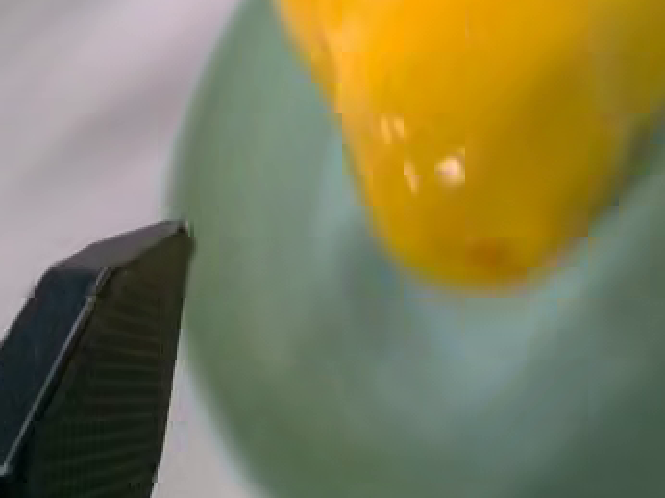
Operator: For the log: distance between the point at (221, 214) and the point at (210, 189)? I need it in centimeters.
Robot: 0.7
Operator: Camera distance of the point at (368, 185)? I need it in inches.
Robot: 4.2
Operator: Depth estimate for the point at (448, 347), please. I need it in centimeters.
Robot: 13.3
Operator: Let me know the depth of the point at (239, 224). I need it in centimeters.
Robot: 16.0
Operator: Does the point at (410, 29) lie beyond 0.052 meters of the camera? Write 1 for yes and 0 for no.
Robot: 1
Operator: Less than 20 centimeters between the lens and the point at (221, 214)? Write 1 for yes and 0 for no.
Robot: 1
